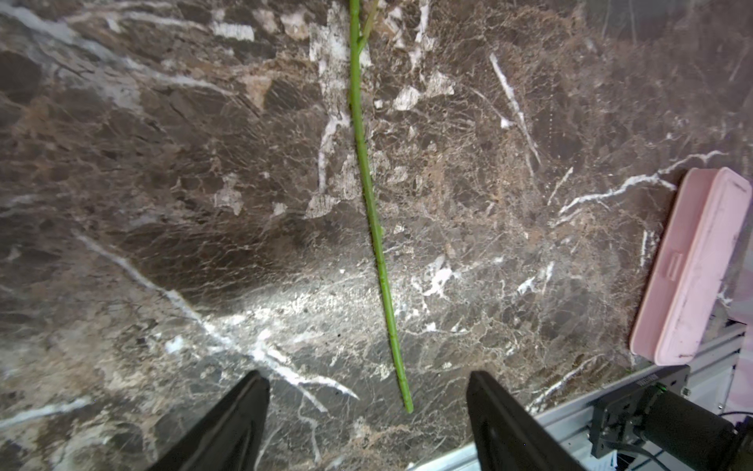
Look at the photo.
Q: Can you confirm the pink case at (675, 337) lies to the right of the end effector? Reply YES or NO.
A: YES.
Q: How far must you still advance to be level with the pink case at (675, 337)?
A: 14.1 cm.
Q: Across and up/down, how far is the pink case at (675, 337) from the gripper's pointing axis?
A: 32.9 cm to the right, then 13.0 cm down.
